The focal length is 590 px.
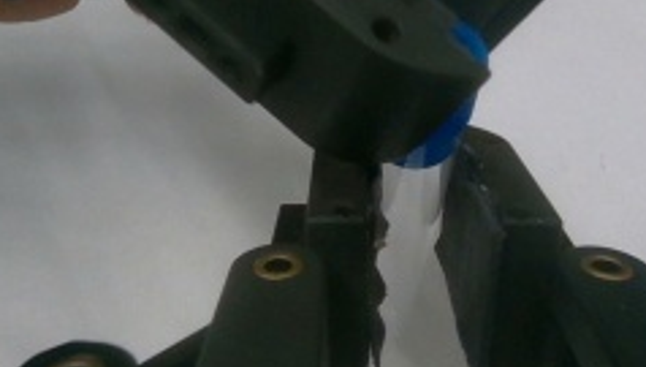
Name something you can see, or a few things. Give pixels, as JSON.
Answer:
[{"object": "cap", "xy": [443, 142]}]

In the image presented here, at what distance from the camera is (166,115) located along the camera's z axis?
27.5 centimetres

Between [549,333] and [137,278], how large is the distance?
0.599 feet

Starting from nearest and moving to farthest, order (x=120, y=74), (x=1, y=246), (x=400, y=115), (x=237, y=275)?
(x=237, y=275)
(x=400, y=115)
(x=1, y=246)
(x=120, y=74)

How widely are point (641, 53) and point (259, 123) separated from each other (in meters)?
0.199

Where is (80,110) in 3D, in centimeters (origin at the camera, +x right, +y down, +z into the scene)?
(-11.2, -3.4, 27.7)

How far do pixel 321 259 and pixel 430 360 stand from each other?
5.99 inches

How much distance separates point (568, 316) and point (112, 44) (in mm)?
284

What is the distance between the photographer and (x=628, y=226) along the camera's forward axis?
238 millimetres

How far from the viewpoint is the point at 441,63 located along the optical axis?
83 millimetres

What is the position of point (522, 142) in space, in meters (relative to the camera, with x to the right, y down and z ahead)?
(0.091, -0.019, 0.263)

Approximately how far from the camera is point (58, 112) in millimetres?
276

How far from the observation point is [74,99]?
0.281 metres

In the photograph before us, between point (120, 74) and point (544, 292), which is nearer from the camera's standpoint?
point (544, 292)

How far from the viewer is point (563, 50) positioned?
0.296m

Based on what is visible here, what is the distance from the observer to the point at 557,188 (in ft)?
0.816

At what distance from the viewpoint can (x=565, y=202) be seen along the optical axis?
0.245 metres

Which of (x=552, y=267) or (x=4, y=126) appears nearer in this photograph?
(x=552, y=267)
